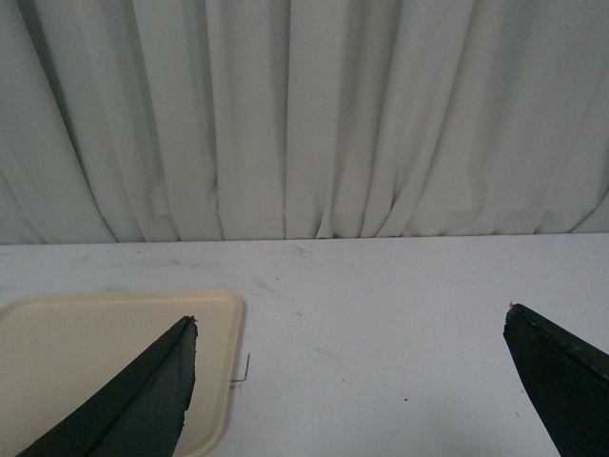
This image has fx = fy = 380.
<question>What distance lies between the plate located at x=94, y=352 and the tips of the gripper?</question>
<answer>The plate located at x=94, y=352 is 42.3 centimeters away.</answer>
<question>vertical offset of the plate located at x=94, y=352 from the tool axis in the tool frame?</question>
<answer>You'd move 26.1 centimeters down.</answer>
